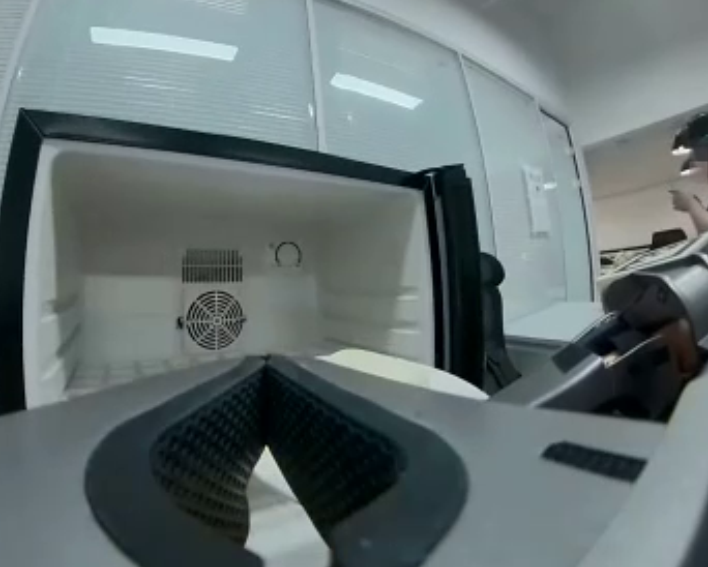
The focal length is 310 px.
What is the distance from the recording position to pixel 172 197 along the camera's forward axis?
253mm

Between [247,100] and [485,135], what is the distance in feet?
4.771

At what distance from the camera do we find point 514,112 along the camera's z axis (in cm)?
204.2

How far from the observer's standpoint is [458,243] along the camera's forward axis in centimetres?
34.7

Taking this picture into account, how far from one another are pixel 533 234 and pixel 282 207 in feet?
6.967

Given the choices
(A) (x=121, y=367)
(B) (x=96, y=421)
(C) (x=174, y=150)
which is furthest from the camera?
(A) (x=121, y=367)

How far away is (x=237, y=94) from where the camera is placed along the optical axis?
832mm

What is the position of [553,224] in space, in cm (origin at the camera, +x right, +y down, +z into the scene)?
(153.5, -37.6, 230.1)

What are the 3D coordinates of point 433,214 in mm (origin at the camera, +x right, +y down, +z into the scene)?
(91, -75, 353)

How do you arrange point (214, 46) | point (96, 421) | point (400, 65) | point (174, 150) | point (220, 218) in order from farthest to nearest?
point (400, 65) > point (214, 46) > point (220, 218) > point (174, 150) > point (96, 421)

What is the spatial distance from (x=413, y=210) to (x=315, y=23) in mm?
1212

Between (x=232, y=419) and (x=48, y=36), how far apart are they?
117.9 cm

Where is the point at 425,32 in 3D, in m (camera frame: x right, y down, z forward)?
(0.498, -1.385, 1.461)

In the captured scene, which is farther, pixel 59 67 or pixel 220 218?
pixel 59 67

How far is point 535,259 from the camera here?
203.7 centimetres

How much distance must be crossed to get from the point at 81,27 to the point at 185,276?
3.168 ft

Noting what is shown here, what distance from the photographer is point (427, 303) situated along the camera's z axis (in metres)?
0.359

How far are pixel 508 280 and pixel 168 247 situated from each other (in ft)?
5.906

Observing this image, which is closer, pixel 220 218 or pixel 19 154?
pixel 19 154

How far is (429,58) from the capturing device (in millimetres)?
1466

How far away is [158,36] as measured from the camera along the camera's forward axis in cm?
65.4

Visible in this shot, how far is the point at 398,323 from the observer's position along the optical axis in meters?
0.389

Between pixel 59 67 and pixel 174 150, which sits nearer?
pixel 174 150
